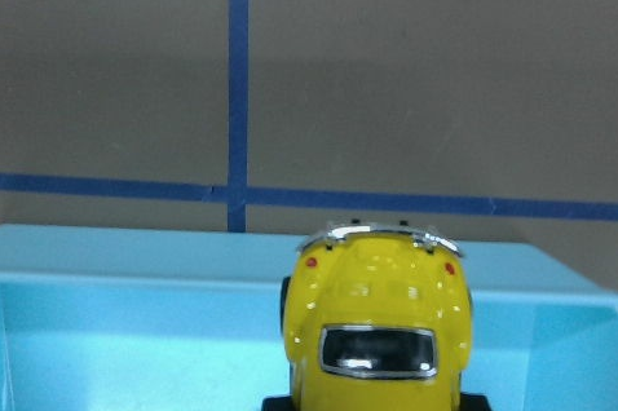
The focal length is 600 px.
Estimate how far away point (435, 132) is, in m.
0.313
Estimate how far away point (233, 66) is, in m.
0.310
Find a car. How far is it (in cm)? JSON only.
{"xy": [375, 312], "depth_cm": 13.6}
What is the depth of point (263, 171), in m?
0.322
